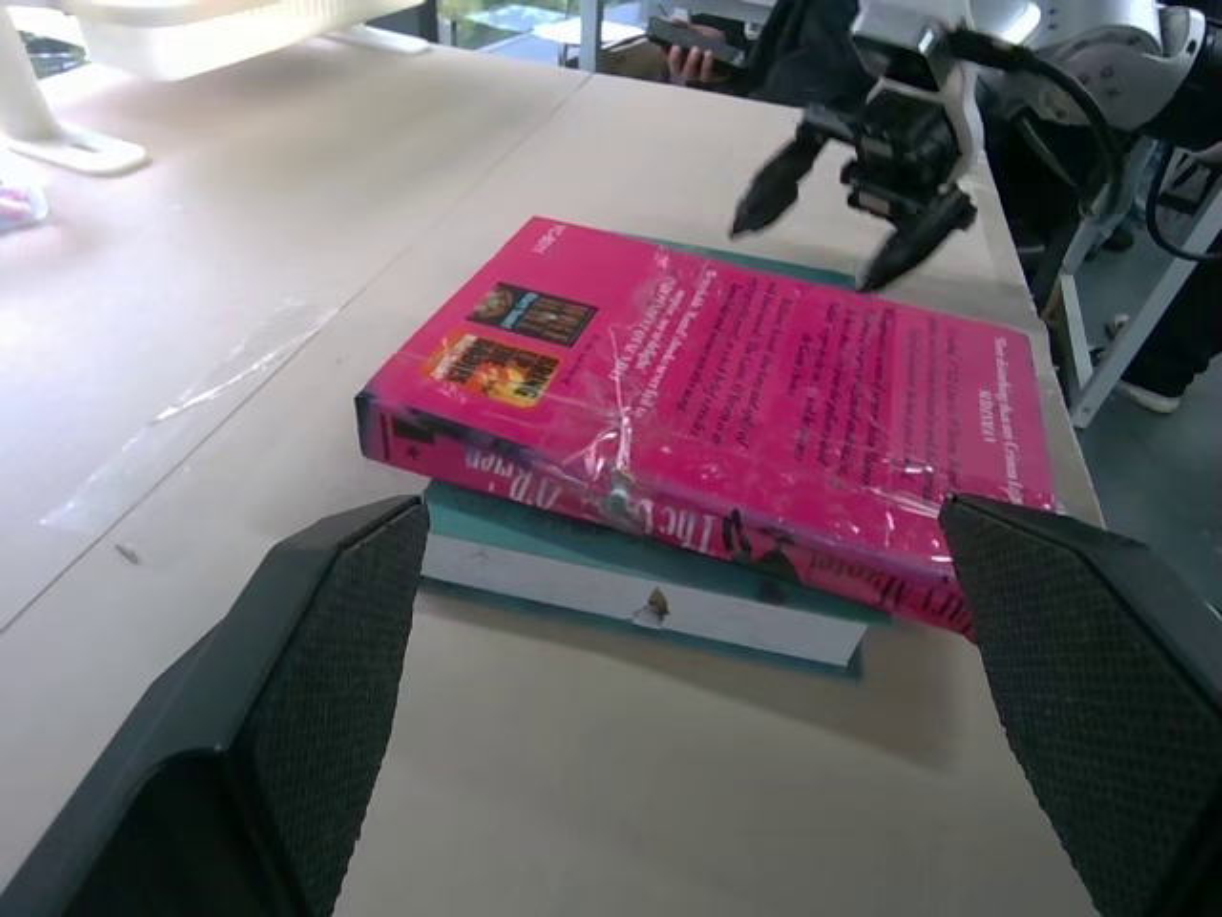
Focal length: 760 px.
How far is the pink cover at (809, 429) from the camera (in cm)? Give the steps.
Real size ≈ 22.4 cm
Opposite edges: (429, 319), (1053, 500)
Size in pixels = √((1053 − 429)² + (500 − 319)²) = 650 px
Distance = focal length × real size / size in pixels = 760 × 22.4 / 650 = 26.2 cm
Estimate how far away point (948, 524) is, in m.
0.102
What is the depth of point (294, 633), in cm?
6.5
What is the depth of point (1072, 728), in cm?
7.4
